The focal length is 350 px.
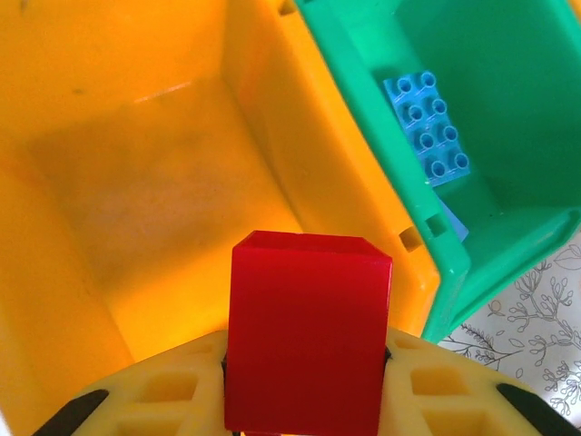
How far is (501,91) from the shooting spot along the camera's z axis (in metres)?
0.18

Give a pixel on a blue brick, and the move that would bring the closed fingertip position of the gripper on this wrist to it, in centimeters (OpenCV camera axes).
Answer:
[427, 127], offset (7.2, -8.4, 10.0)

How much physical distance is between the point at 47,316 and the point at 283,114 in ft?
0.35

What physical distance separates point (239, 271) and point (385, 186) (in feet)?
0.22

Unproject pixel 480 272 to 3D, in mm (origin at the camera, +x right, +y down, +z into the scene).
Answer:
(85, 25, 160)

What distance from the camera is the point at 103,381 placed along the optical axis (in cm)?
6.7

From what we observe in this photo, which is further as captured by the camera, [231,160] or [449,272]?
[231,160]

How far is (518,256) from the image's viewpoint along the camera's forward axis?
0.17 metres

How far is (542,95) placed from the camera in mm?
165

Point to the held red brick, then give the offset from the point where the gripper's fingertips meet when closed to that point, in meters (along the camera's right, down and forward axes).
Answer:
(309, 336), offset (0.001, -0.012, -0.025)

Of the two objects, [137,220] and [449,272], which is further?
[137,220]

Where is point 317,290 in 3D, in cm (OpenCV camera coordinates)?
(0.5, 1.4, 6.7)

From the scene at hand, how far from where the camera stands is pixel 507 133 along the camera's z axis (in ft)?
0.62

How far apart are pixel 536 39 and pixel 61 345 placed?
22.1 centimetres

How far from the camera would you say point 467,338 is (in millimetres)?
205

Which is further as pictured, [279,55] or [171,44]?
[171,44]

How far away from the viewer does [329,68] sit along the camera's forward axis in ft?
0.39

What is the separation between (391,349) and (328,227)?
0.08 m

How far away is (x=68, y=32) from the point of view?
11.4 cm
